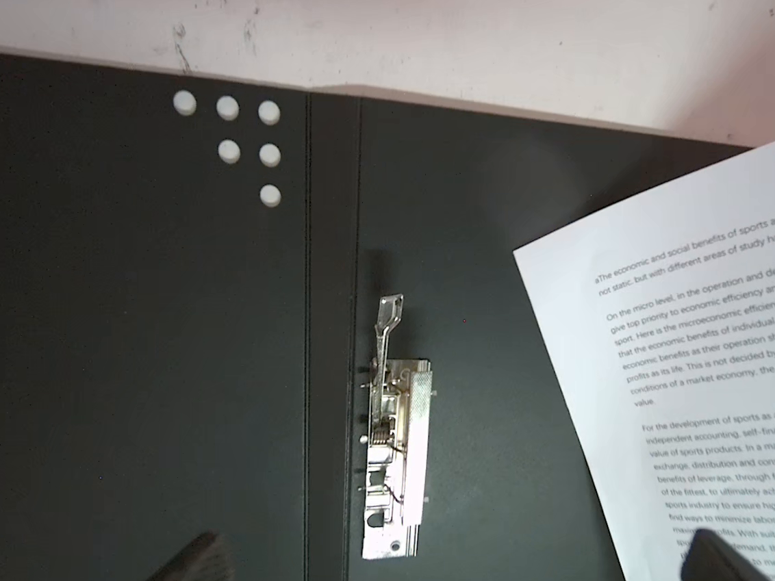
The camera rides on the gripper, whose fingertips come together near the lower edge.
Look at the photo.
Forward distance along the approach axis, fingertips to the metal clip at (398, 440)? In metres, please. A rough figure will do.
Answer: 0.11
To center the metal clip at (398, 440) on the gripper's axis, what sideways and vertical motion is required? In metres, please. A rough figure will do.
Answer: left 0.02; down 0.06
